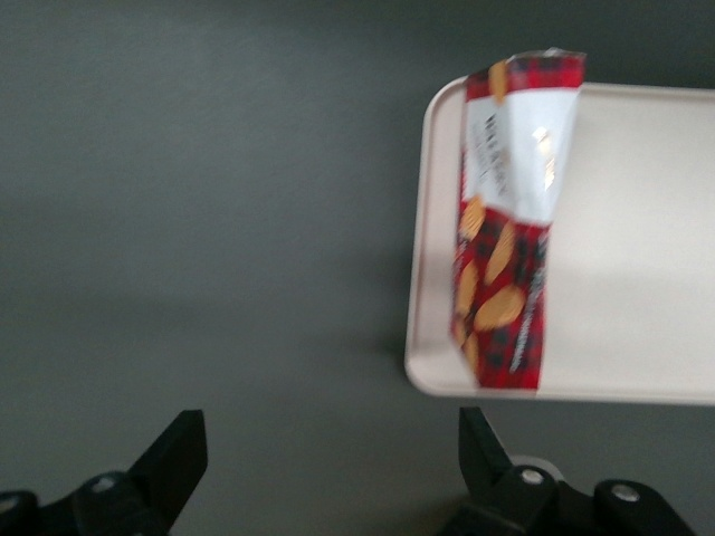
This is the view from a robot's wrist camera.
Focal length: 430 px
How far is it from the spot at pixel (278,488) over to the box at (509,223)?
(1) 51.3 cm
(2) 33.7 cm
(2)
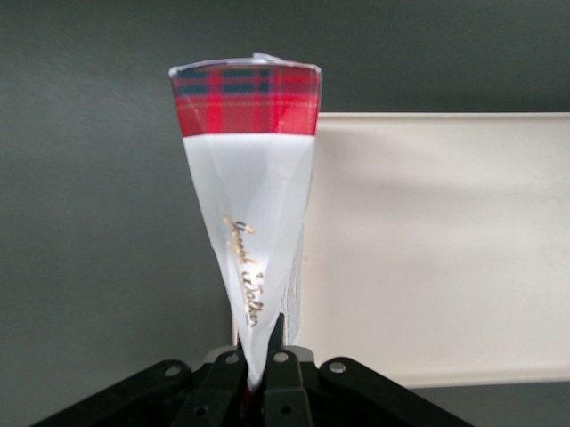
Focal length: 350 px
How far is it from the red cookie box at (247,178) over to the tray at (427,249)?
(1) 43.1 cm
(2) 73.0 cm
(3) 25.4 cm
(3)
